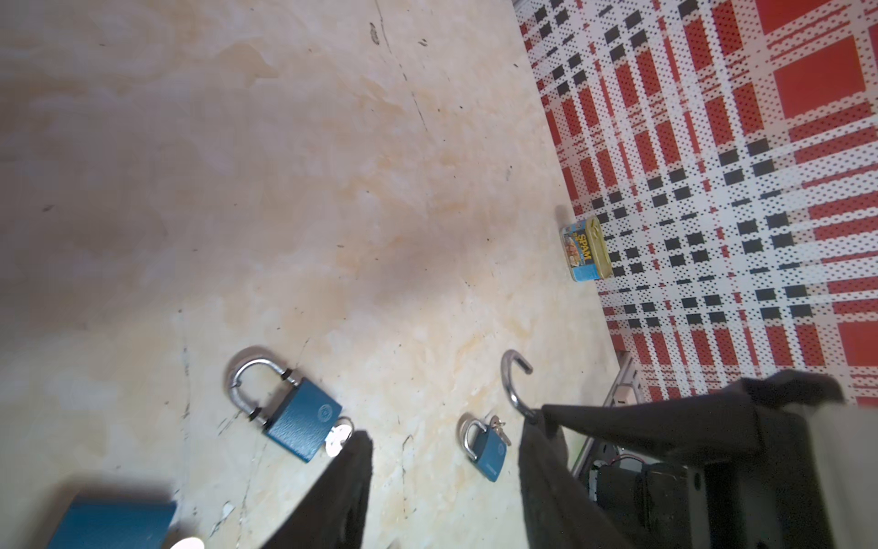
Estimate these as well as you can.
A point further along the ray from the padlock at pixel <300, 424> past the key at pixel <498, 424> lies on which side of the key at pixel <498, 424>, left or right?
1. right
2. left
1. right

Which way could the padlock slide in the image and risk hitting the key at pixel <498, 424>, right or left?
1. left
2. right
2. right

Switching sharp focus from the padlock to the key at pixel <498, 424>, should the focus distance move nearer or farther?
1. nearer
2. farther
2. farther

